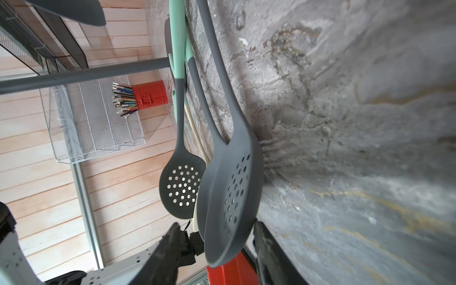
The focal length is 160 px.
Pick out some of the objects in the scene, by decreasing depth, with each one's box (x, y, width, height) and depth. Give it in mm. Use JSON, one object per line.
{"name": "wire mesh basket", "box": [40, 76, 105, 87], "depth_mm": 675}
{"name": "red container", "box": [132, 81, 36, 29], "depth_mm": 616}
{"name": "gray utensil", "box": [159, 78, 47, 141], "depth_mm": 276}
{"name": "gray utensil", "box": [187, 57, 40, 183], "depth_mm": 226}

